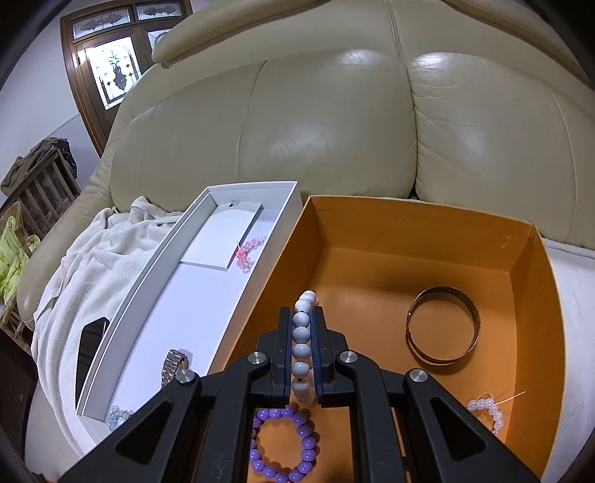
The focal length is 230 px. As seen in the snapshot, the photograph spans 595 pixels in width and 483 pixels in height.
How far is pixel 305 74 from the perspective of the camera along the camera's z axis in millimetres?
256

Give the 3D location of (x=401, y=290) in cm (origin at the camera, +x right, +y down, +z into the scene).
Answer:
(8.4, 2.9, 16.9)

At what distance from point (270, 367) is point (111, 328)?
198mm

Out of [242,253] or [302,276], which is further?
[242,253]

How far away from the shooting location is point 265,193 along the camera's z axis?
0.270 metres

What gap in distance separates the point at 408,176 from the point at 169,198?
1.269 ft

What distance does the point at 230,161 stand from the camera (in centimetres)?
29.4

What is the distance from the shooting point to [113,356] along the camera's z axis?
15.7 cm

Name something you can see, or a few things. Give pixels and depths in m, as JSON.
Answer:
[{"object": "silver metal watch", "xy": [172, 365], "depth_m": 0.156}, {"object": "long white rectangular tray", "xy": [193, 297], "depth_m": 0.213}, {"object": "orange cardboard box", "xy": [409, 237], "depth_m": 0.173}]

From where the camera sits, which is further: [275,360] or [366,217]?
[366,217]

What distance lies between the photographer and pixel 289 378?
2.84 inches

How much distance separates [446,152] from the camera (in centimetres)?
21.8

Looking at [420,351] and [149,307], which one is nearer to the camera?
[420,351]

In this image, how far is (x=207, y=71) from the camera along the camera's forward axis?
0.355 metres

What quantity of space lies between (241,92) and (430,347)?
1.310 feet

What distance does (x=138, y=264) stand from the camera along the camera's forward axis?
274 millimetres

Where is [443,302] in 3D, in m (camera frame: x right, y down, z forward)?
(0.115, 0.037, 0.149)

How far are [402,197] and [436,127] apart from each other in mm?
109
